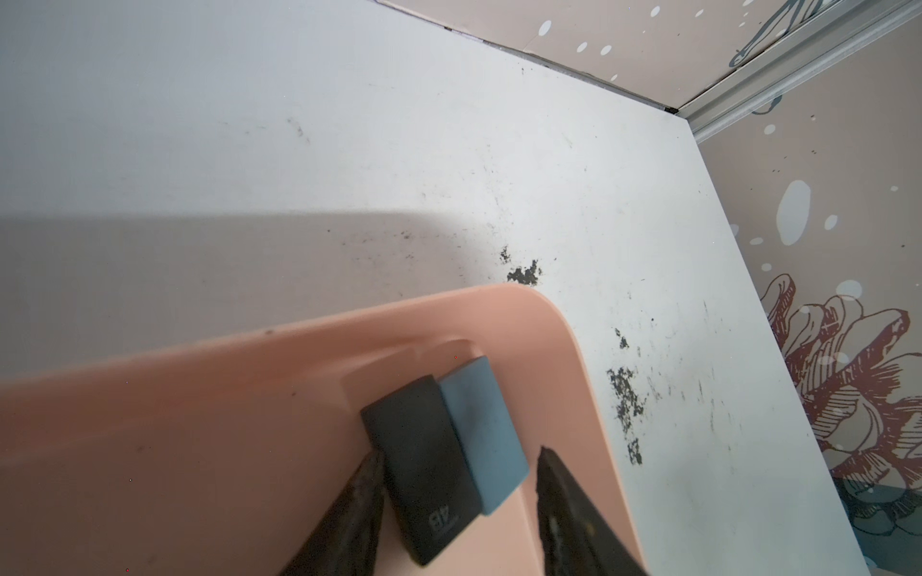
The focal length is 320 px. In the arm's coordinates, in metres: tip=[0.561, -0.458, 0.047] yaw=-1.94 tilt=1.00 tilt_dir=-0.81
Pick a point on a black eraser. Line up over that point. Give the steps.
Black eraser: at (423, 459)
Going straight down, the gripper lands at: (442, 461)
Error right in the picture: about -0.007 m
Error up in the picture: about 0.001 m
Picture right, in the arm's axes = (cos(yaw), sin(yaw)) = (cos(-1.94), sin(-1.94)) = (-0.361, -0.933)
Picture up, in the arm's axes = (-sin(yaw), cos(yaw)) = (0.933, -0.361)
Move = error right * picture right + error up * picture up = -0.007 * (-0.361, -0.933) + 0.001 * (0.933, -0.361) = (0.003, 0.006) m
Target = tip + move = (0.561, -0.458) + (0.003, 0.006) = (0.564, -0.452) m
Distance to move = sqrt(0.003^2 + 0.006^2) = 0.007 m
Already lined up (within 0.02 m)? 0.007 < 0.02, so yes
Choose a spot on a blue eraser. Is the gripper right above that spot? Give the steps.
Blue eraser: at (481, 423)
Going straight down, the gripper lands at: (442, 461)
Error right in the picture: about 0.015 m
Error up in the picture: about 0.010 m
Picture right, in the arm's axes = (cos(yaw), sin(yaw)) = (cos(-1.94), sin(-1.94)) = (-0.361, -0.933)
Picture up, in the arm's axes = (-sin(yaw), cos(yaw)) = (0.933, -0.361)
Move = error right * picture right + error up * picture up = 0.015 * (-0.361, -0.933) + 0.010 * (0.933, -0.361) = (0.004, -0.018) m
Target = tip + move = (0.561, -0.458) + (0.004, -0.018) = (0.565, -0.476) m
Distance to move = sqrt(0.004^2 + (-0.018)^2) = 0.018 m
Lined up (within 0.02 m)? 0.018 < 0.02, so yes
